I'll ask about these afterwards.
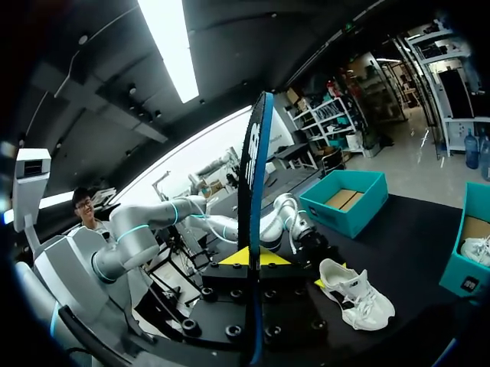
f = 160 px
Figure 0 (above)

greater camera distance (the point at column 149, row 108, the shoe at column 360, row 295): The point at column 149, row 108
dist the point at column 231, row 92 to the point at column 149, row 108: 8.8 feet
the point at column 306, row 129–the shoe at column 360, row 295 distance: 16.4 feet
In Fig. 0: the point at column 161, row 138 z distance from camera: 13.1 feet
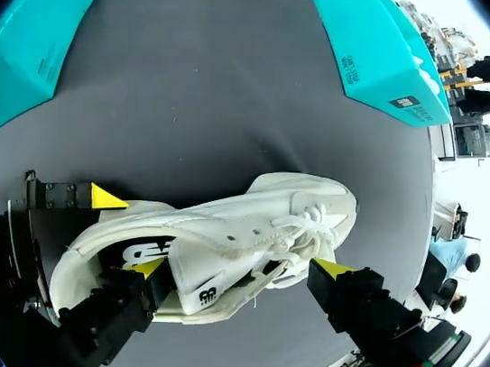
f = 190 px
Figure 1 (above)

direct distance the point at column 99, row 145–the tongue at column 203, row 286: 0.5 feet
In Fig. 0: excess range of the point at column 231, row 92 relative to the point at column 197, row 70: 6.0 feet
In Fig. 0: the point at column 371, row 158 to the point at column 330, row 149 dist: 4.3 feet
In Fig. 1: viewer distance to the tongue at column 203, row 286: 0.3 feet
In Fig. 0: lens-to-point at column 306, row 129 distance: 15.1 feet
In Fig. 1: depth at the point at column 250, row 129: 0.7 feet
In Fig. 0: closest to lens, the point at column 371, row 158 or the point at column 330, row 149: The point at column 371, row 158
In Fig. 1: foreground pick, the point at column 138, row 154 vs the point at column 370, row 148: The point at column 138, row 154
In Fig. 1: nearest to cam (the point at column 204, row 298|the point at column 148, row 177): The point at column 204, row 298
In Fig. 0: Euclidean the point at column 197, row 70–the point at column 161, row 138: 7.5 feet
